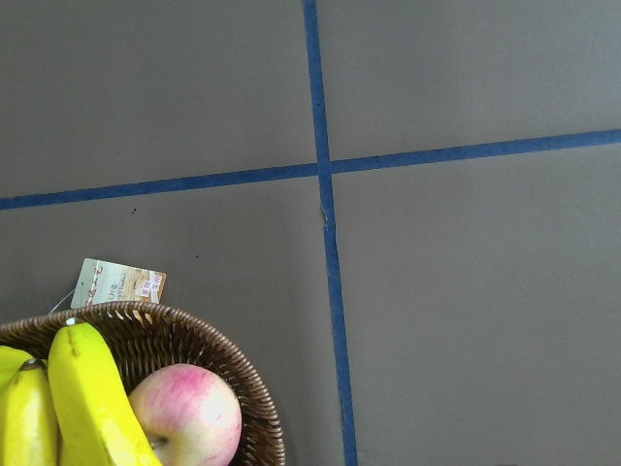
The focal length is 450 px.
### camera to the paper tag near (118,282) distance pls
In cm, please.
Approx. 36.2cm.

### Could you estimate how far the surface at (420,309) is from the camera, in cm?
Approx. 34.8cm.

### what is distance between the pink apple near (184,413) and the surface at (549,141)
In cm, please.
Approx. 32.1cm.

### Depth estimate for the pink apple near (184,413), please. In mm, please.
Approx. 285mm.

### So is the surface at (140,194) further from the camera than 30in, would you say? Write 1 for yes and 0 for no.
0

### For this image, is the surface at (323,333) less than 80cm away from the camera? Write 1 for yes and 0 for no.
1

